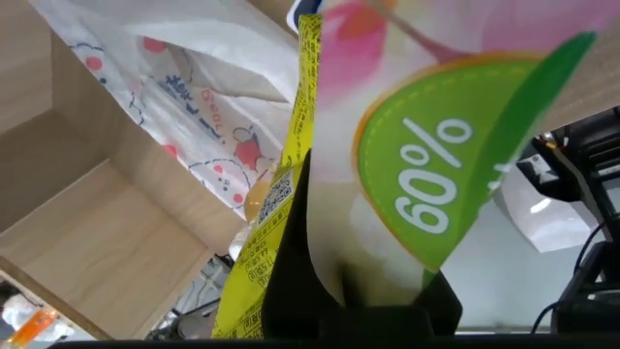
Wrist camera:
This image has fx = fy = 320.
Q1. If I'm looking through this camera, how far away is the point at (321, 203), in millimeters? A rough figure will do.
A1. 70

Q2. Which one's nearer, the point at (54, 159) or the point at (176, 61)?
A2. point at (176, 61)

Q3. The point at (34, 51) further away than the point at (55, 18)?
A3. yes

Q4. Does the point at (192, 271) sit beyond the 560 mm mark from the camera?
A4. yes

Q5. Guess how far the point at (87, 128) is from the lens. [millimeters] A rough figure will do.
A5. 615

Q6. Kindly provide the distance between the point at (55, 18) and the point at (87, 128). [millimeters] A rough figure will do.
A6. 411

